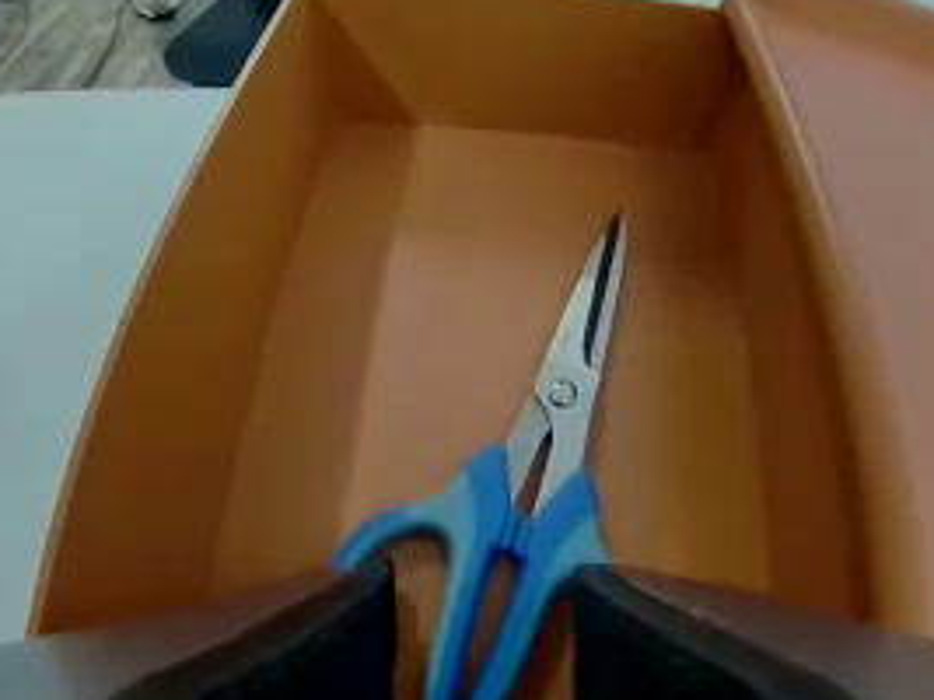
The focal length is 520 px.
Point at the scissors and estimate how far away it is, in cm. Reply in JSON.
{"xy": [477, 519], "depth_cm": 11.4}
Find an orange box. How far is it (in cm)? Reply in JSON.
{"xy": [911, 386], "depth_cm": 7.8}
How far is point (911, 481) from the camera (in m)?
0.07
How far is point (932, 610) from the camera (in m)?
0.06
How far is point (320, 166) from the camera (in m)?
0.17
